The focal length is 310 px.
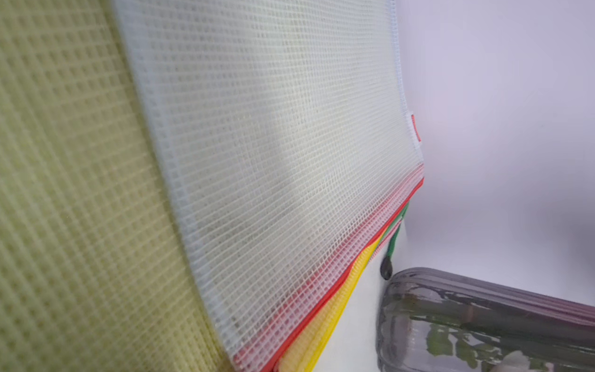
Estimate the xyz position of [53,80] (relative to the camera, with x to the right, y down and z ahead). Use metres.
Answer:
(-0.052, -0.021, 0.068)

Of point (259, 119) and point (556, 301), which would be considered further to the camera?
point (556, 301)

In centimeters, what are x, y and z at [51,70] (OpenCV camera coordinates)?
(-5.2, -2.2, 6.8)

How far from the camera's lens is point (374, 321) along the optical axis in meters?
0.235

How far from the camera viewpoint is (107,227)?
7.7cm

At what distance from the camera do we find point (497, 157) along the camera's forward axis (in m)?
0.289

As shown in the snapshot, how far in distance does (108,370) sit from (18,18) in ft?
0.247

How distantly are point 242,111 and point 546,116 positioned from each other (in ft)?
0.874

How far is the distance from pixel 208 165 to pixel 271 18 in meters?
0.066

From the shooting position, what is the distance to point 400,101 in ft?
0.882

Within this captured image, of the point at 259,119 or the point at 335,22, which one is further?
the point at 335,22

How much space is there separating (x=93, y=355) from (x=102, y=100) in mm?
58

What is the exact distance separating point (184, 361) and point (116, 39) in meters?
0.085

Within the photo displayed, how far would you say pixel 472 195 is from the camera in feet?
1.020

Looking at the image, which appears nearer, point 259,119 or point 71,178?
point 71,178

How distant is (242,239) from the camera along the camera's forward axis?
0.368 feet

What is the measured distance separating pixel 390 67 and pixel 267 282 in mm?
203

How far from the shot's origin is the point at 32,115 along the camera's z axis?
0.213 ft

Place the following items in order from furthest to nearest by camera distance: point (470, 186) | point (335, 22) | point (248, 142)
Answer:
point (470, 186) → point (335, 22) → point (248, 142)

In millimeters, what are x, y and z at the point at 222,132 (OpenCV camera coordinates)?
(-25, -16, 107)

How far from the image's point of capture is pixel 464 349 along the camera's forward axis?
0.216m

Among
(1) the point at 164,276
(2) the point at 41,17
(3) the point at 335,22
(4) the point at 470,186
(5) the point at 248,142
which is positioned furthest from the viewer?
(4) the point at 470,186

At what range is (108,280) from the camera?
7.7cm
